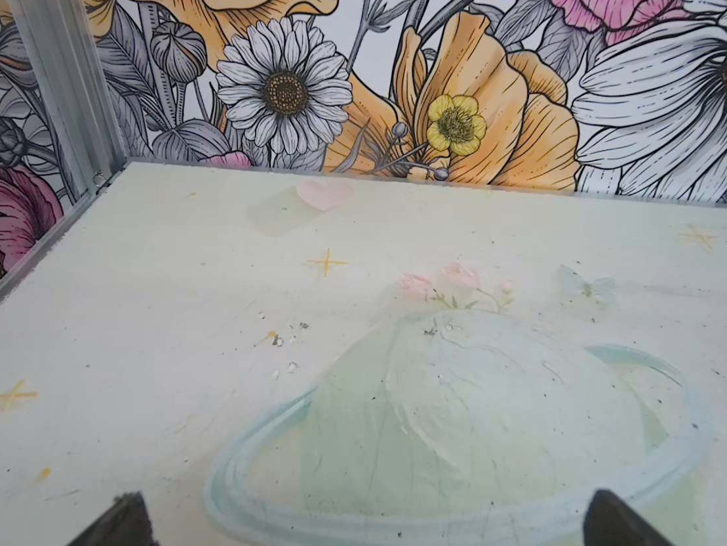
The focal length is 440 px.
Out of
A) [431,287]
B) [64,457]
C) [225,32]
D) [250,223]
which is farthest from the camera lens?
[225,32]

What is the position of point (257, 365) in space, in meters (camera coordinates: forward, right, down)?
(0.259, -0.061, 0.050)

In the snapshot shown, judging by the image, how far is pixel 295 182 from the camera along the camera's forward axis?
41.6 cm

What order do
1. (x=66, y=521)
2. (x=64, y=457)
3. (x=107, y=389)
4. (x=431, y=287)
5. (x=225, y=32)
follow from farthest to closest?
(x=225, y=32), (x=431, y=287), (x=107, y=389), (x=64, y=457), (x=66, y=521)

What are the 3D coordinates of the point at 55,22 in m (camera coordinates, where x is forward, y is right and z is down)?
(0.378, -0.261, -0.198)

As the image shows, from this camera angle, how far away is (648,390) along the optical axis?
257 millimetres

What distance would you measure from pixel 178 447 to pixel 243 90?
0.32 metres

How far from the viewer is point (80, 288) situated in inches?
11.70

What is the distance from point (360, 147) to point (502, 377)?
27.7 cm

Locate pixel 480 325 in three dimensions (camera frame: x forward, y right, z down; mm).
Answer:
(291, 78, 32)

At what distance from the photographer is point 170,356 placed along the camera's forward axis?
26.2cm

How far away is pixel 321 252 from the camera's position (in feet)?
1.12

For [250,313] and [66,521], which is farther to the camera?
[250,313]

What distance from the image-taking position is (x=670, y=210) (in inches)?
16.15

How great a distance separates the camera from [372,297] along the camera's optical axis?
306 mm

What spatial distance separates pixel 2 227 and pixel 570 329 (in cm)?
44.0

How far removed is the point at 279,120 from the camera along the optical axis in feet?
1.45

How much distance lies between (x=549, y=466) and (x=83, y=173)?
0.47m

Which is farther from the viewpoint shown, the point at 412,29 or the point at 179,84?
the point at 179,84

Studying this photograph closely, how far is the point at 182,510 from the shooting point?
198 millimetres

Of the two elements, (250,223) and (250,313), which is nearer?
(250,313)

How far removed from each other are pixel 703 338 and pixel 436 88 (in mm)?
287

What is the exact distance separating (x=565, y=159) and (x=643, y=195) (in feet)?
0.32
